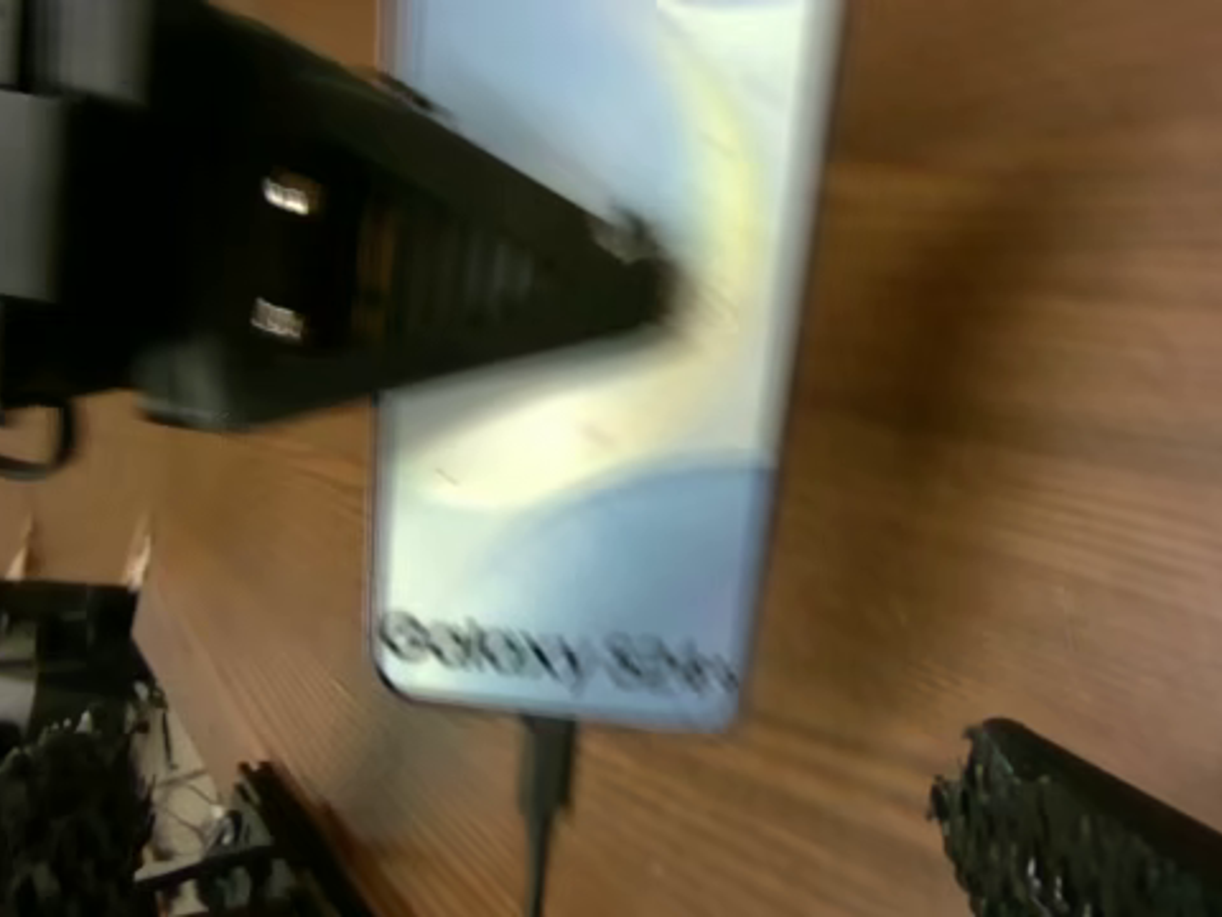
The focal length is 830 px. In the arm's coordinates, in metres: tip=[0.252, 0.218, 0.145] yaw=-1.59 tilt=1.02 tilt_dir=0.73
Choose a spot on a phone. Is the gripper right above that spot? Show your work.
Phone: at (579, 462)
Spot straight below the gripper: (1053, 711)
Gap right in the picture ≈ -0.037 m
Gap up in the picture ≈ 0.047 m
Picture right, in the arm's axes = (cos(yaw), sin(yaw)) = (cos(-1.59), sin(-1.59)) = (-0.019, -1.000)
Picture up, in the arm's axes = (-sin(yaw), cos(yaw)) = (1.000, -0.019)
Move = gap right · picture right + gap up · picture up = -0.037 · (-0.019, -1.000) + 0.047 · (1.000, -0.019) = (0.048, 0.036) m
Goal = tip + move = (0.252, 0.218) + (0.048, 0.036) = (0.300, 0.254) m
Length of the move = √(0.048² + 0.036²) = 0.060 m
Lined up (within 0.02 m)? 0.060 ≥ 0.02, so no
